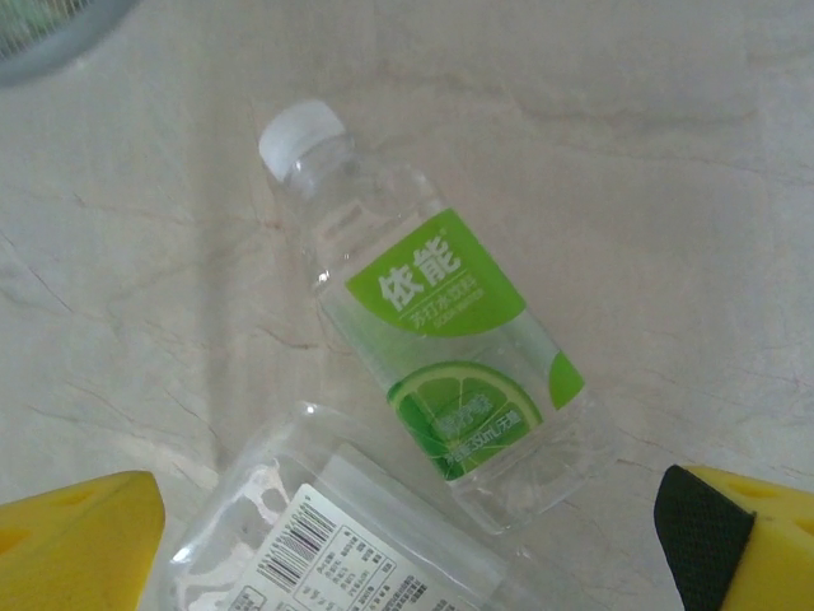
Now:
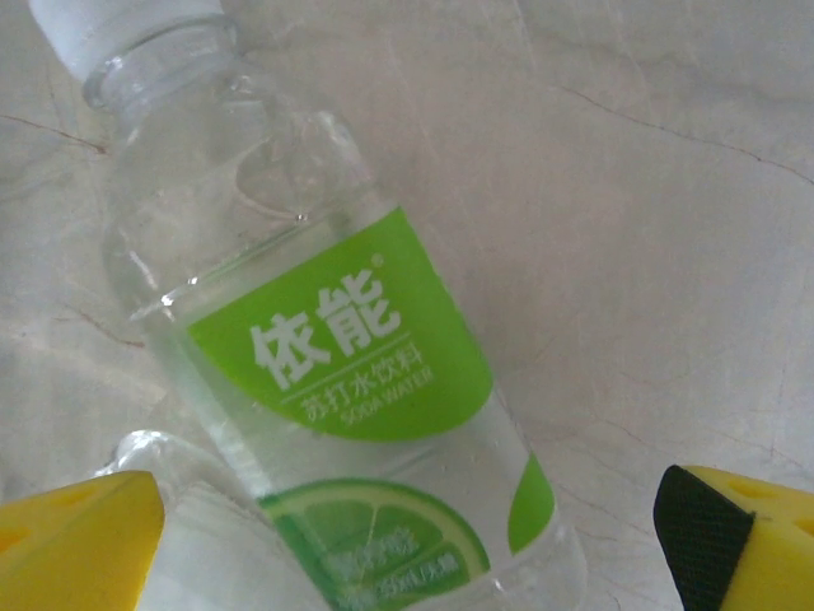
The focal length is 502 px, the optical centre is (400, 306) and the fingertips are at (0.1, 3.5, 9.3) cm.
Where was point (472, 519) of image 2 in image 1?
[525, 386]
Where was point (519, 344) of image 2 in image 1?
[561, 315]
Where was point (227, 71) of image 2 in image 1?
[351, 161]
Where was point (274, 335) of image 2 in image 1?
[391, 280]
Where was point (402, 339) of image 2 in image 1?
[463, 273]
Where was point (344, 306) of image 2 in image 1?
[428, 257]
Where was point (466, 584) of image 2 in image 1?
[527, 434]
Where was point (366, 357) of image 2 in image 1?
[444, 285]
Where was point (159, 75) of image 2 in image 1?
[318, 169]
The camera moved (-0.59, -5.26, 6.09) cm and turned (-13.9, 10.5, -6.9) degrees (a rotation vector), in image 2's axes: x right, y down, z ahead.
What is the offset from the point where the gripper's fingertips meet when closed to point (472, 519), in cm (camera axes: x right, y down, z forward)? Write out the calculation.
In image 1: (525, 386)
Lens distortion: small
Without the rotation = (525, 386) rotated by (13.9, -10.5, 6.9) degrees = (427, 271)
Disparity in y = 271 − 519 = -248 px
Pixels from centre = 271 − 306 = -35 px
Depth = (focal length × move down − pixels from centre × move ahead) / disparity = (502 × (-5.26) − (-35) × 6.09) / (-248) = (-2640.52 − (-213.15)) / (-248) = -2427.37 / (-248) = 9.8 cm
Right of the camera = (x − centre x) × depth / focal length = (472 − 400) × 9.8 / 502 = 1.4 cm
Down from the camera = (y − centre y) × depth / focal length = (519 − 306) × 9.8 / 502 = 4.2 cm
Offset = (right, down, depth) − fingertips = (1.4, 4.2, 9.8) − (0.1, 3.5, 9.3) = (1.3, 0.7, 0.5) cm
Between the fingers? yes
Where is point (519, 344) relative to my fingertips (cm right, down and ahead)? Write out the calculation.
In image 1: (561, 315)
Lens distortion: small
Without the rotation = (561, 315) rotated by (13.9, -10.5, 6.9) degrees = (471, 207)
Disparity in y = 207 − 344 = -137 px
Pixels from centre = 207 − 306 = -99 px
Depth = (focal length × move down − pixels from centre × move ahead) / disparity = (502 × (-5.26) − (-99) × 6.09) / (-137) = (-2640.52 − (-602.91)) / (-137) = -2037.61 / (-137) = 14.9 cm
Right of the camera = (x − centre x) × depth / focal length = (519 − 400) × 14.9 / 502 = 3.5 cm
Down from the camera = (y − centre y) × depth / focal length = (344 − 306) × 14.9 / 502 = 1.1 cm
Offset = (right, down, depth) − fingertips = (3.5, 1.1, 14.9) − (0.1, 3.5, 9.3) = (3.4, -2.4, 5.6) cm
Between the fingers? no
